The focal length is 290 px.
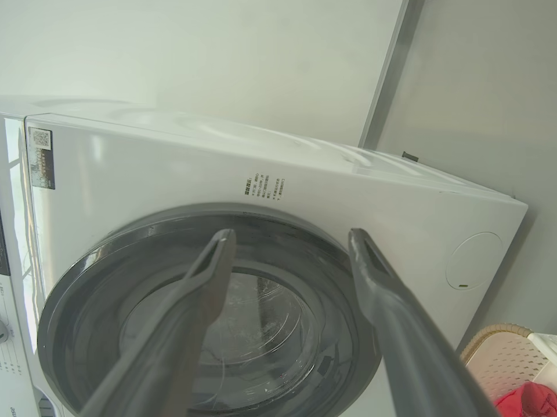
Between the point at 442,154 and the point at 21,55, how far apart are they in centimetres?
111.9

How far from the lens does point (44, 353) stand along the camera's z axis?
1.229 ft

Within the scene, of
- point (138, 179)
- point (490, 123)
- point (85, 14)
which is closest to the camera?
point (138, 179)

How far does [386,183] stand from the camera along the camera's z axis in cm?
37.9

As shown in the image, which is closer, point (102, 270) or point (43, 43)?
point (102, 270)

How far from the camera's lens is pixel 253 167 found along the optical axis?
35.4 cm

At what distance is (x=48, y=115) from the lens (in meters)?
0.343

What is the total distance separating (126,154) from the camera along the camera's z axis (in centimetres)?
33.6

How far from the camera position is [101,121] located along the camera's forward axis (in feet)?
1.155

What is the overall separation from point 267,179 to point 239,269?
124 millimetres

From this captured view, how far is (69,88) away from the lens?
85.1 centimetres

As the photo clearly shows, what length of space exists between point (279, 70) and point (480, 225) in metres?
0.698

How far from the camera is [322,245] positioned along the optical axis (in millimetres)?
369

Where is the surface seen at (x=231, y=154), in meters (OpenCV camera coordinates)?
(-0.054, -0.063, 0.348)

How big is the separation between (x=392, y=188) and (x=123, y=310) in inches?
15.55

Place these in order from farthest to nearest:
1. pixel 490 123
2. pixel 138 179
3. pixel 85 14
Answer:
1. pixel 85 14
2. pixel 490 123
3. pixel 138 179

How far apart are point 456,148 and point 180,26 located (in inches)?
30.39

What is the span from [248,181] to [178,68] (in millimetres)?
658

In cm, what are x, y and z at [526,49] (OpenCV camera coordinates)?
(45.2, -29.3, 49.3)

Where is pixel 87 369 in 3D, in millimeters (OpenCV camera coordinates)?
(-269, 227, 401)

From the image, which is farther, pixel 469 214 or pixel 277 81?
pixel 277 81

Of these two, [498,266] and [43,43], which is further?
[43,43]

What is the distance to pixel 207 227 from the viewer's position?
34.7cm
